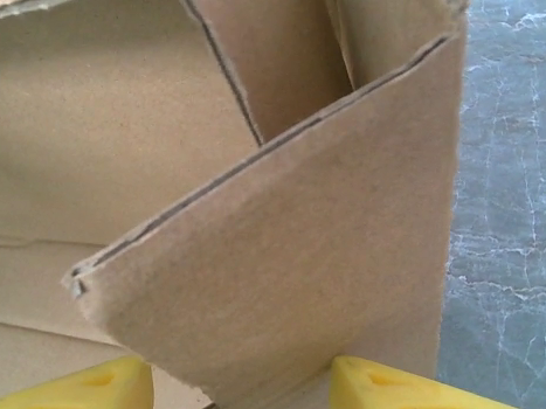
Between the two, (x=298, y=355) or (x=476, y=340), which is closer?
(x=298, y=355)

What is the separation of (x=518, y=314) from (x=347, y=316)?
0.126 metres

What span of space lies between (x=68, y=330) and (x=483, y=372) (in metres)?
0.196

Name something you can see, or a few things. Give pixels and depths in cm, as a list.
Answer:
- marbled counter (527,164): 21.5 cm

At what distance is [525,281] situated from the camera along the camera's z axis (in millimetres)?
191

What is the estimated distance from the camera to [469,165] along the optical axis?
22.2cm

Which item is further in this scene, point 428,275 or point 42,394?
point 428,275

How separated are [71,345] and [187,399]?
74 millimetres

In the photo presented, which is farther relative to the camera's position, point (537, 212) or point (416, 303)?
point (537, 212)

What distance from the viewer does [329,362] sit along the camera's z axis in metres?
0.099

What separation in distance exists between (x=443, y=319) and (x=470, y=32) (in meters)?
0.164

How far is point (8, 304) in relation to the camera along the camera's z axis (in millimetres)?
253

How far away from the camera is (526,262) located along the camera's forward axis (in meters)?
0.195

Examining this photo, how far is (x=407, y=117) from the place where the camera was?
0.071 m

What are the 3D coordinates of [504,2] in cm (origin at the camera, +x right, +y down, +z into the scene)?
(12.9, -11.3, 26.3)

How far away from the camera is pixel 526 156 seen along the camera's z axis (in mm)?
217

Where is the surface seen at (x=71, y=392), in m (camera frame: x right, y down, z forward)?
(-0.033, 0.031, 0.073)

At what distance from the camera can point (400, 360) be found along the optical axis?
0.384 ft
